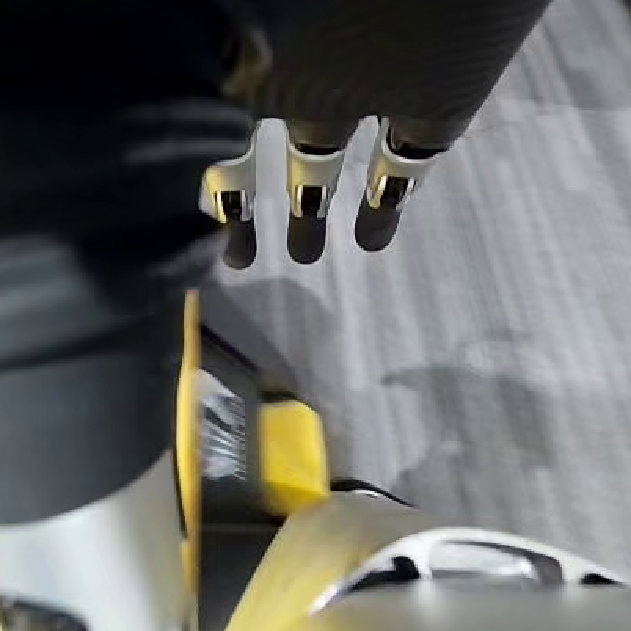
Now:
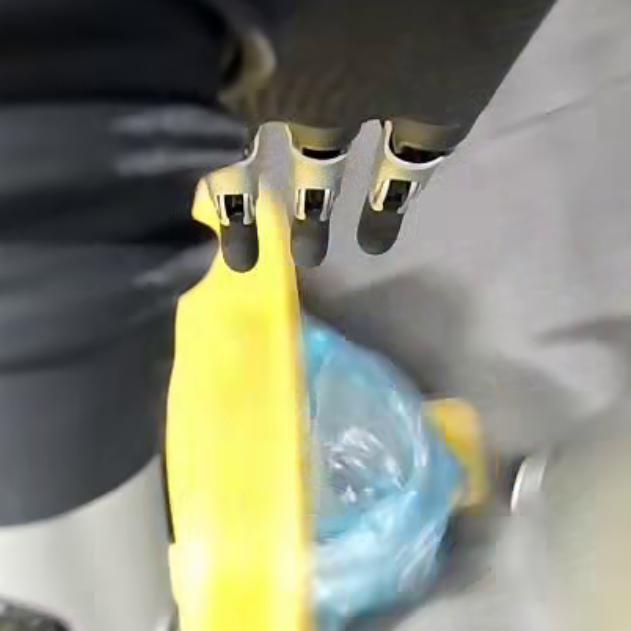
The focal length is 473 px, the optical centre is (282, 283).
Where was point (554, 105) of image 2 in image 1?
hidden
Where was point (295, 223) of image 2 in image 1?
on the gripper
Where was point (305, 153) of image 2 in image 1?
on the gripper
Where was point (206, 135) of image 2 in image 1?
on the gripper
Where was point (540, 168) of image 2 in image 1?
hidden
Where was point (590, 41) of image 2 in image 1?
hidden
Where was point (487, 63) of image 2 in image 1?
on the gripper
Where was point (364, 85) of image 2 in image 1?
on the gripper
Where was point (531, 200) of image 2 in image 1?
hidden
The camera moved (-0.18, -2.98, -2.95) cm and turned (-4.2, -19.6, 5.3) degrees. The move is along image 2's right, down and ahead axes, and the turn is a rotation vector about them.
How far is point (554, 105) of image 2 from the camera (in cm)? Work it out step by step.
Same point in image 1: hidden, so can't triangulate
Depth ≈ 59.3 cm
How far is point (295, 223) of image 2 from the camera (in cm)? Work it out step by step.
Same point in image 1: it moves with the camera, so can't triangulate
Depth ≈ 16.4 cm
